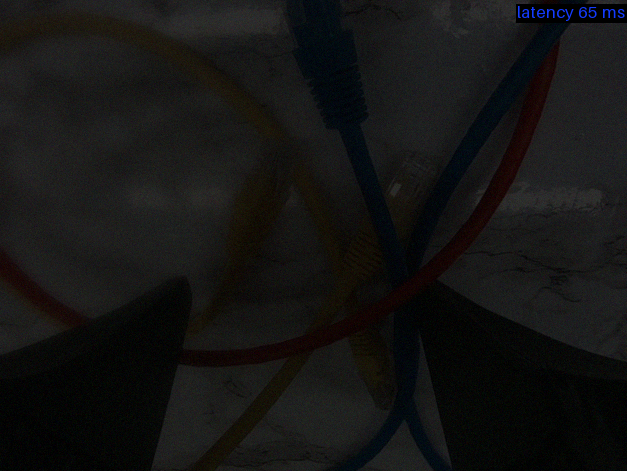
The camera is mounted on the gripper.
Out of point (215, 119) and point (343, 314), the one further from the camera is point (343, 314).
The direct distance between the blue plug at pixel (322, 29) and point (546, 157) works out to 0.080 meters.
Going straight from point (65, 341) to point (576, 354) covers 0.105 meters.
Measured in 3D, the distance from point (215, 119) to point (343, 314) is 0.084 meters.
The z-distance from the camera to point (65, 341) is 0.090 meters.
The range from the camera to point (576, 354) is 0.078 meters.
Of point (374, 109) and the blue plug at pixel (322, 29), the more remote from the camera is point (374, 109).
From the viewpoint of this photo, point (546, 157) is 0.127 meters away.
